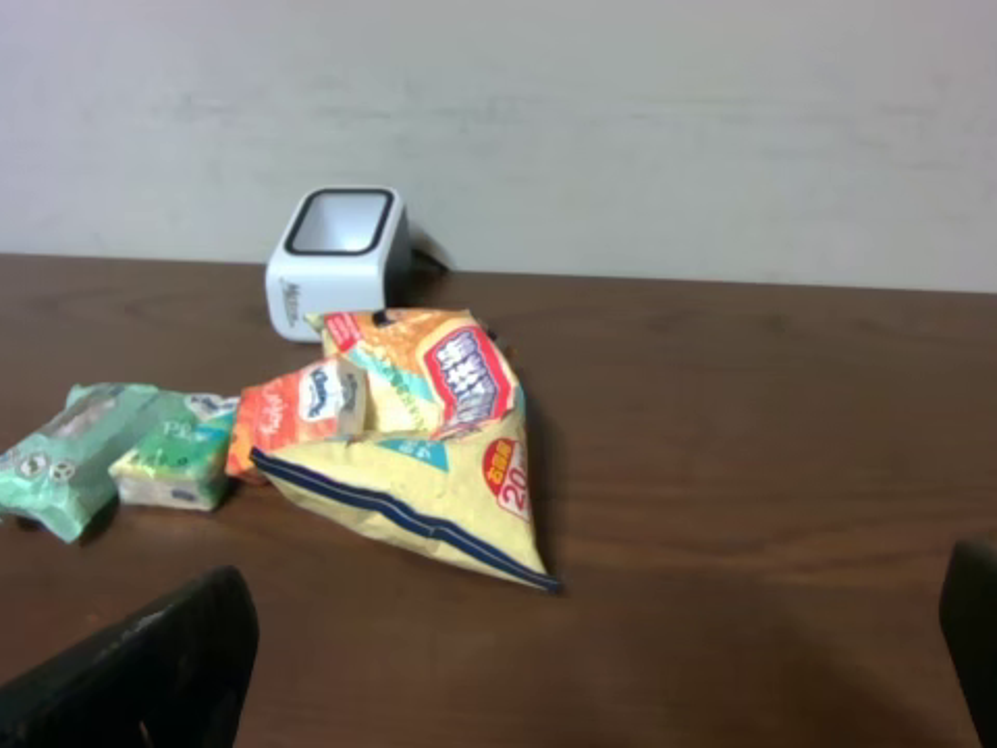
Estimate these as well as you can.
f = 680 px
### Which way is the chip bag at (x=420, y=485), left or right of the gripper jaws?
left

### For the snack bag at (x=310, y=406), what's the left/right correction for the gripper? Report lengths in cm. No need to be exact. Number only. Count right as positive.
-14

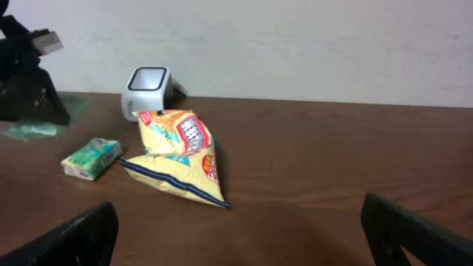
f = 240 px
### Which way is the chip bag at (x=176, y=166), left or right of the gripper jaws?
left

